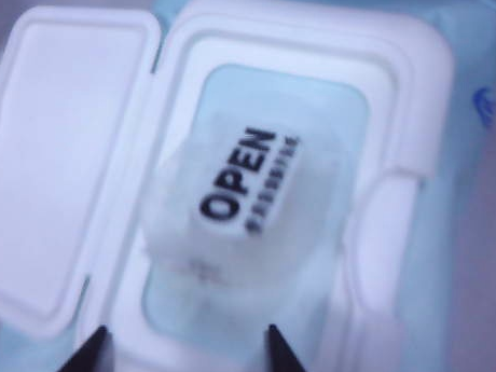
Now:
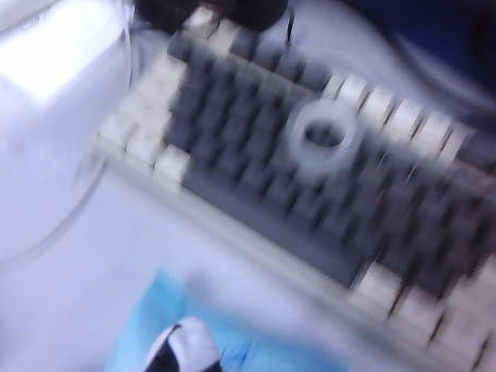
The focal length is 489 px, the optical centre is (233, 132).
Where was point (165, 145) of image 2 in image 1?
out of view
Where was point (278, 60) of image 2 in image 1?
out of view
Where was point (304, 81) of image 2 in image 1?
out of view
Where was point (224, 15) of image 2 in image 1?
out of view
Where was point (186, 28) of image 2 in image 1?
out of view
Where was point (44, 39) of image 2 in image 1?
out of view
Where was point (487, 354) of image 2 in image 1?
out of view
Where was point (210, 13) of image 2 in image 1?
out of view
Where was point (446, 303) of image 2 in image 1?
out of view
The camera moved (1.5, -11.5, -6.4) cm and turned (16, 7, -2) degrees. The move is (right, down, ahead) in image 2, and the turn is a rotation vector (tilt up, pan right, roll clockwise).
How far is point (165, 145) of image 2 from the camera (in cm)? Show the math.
Match in image 1: out of view, so can't triangulate
Estimated depth ~ 32.6 cm
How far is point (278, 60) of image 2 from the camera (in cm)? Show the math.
Match in image 1: out of view, so can't triangulate
Estimated depth ~ 34.9 cm
